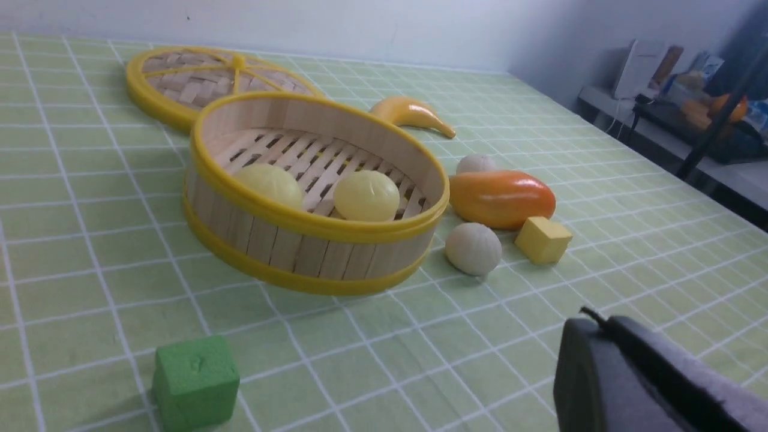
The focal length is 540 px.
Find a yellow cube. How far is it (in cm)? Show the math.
Pixel: (542, 239)
Opposite edges: (521, 228), (564, 253)
Size in the image = √((564 − 521)² + (253 − 228)²) = 50 px
Physical size ≈ 5.0 cm
Depth = focal length × physical size ÷ size in the image = 540 × 5.0 ÷ 50 = 54.0 cm
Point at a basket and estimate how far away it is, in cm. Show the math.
Pixel: (312, 252)
Opposite edges: (190, 156), (432, 235)
Size in the image = √((432 − 190)² + (235 − 156)²) = 255 px
Physical size ≈ 19.4 cm
Depth = focal length × physical size ÷ size in the image = 540 × 19.4 ÷ 255 = 41.1 cm
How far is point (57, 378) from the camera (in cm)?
29.0
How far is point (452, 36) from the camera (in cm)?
100.2
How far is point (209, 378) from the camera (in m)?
0.279
